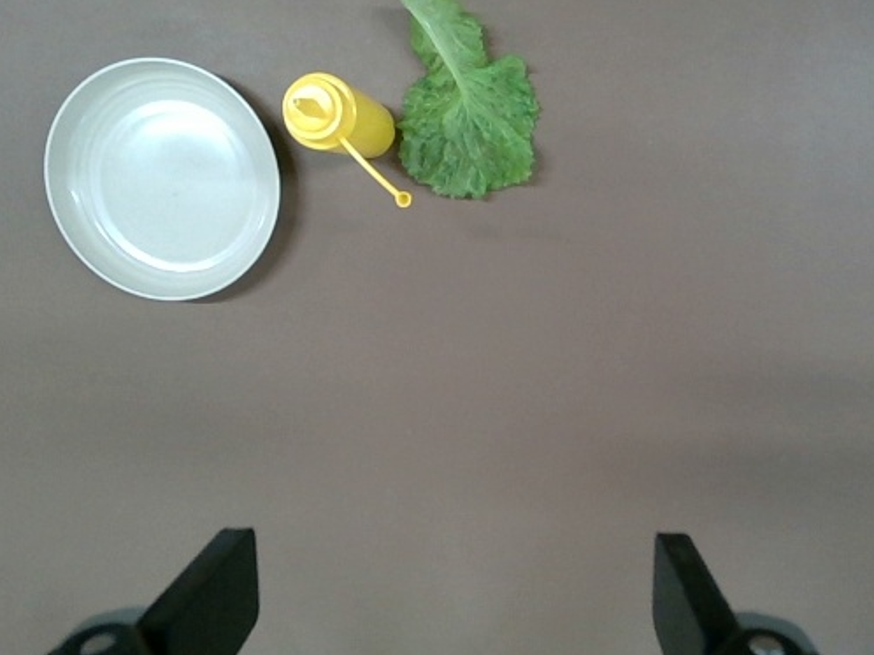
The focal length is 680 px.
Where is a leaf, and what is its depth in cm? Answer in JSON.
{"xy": [469, 118], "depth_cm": 54.6}
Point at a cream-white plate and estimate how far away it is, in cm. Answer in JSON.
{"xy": [160, 158], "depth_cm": 57.4}
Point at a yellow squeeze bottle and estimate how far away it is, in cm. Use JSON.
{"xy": [329, 115], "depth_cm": 42.1}
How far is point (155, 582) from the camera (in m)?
0.652
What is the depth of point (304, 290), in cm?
59.6
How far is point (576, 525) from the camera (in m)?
0.625
